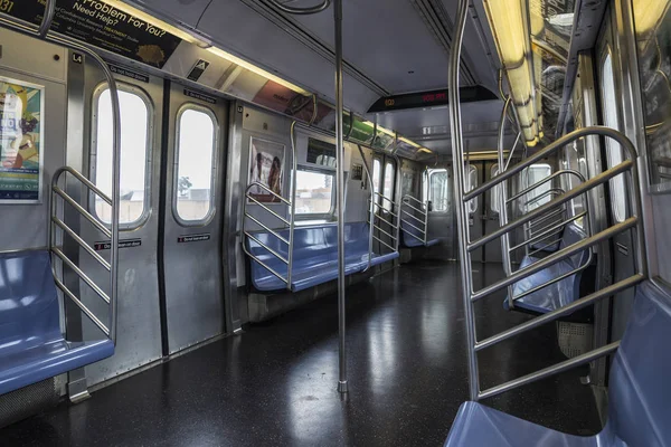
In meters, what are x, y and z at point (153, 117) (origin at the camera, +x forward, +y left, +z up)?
(3.54, 1.50, 0.87)

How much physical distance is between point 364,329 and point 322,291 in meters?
1.61

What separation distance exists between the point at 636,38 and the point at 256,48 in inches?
106

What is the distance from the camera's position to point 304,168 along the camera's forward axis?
579 cm

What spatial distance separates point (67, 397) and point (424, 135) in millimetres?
6086

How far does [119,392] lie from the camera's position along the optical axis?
295cm

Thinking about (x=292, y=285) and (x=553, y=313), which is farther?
(x=292, y=285)

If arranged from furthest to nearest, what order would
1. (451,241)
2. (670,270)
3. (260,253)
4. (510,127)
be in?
(451,241), (510,127), (260,253), (670,270)

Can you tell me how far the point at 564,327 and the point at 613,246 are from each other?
1.00m

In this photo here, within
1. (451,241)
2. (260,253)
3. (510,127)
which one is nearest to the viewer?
(260,253)

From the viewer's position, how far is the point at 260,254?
4648 millimetres

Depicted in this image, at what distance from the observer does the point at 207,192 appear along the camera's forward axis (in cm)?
417

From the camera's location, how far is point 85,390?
2887 mm

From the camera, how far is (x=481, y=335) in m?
4.25

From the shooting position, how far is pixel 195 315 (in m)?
3.98

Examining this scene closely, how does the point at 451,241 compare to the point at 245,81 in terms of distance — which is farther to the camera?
the point at 451,241

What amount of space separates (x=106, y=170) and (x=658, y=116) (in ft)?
10.9

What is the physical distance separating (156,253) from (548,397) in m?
3.17

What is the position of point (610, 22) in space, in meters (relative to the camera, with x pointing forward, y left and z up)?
(2.12, -1.36, 1.00)

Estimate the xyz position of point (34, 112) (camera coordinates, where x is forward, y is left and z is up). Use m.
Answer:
(2.67, 1.88, 0.69)

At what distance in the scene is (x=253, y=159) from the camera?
459 centimetres

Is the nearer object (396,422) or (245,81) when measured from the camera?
(396,422)

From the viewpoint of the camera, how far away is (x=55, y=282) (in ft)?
8.98
